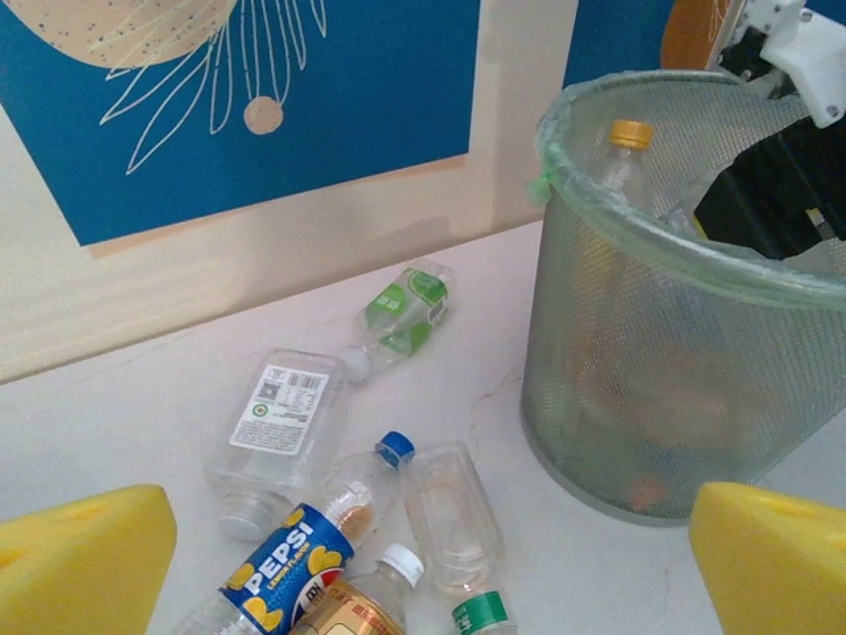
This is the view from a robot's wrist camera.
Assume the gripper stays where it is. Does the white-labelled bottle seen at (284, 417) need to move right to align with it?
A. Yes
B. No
A. Yes

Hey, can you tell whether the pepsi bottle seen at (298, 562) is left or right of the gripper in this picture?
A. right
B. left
B. left

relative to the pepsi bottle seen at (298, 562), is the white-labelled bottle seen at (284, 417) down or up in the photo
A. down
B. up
B. up

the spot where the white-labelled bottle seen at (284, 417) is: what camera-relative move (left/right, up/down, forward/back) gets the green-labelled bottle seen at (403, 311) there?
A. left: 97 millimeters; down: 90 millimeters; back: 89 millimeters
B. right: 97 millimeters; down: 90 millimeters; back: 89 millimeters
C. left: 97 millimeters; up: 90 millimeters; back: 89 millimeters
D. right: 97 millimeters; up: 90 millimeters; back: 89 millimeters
A. left: 97 millimeters; down: 90 millimeters; back: 89 millimeters

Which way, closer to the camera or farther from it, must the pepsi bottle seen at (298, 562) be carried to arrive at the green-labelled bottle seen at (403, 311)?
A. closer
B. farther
B. farther

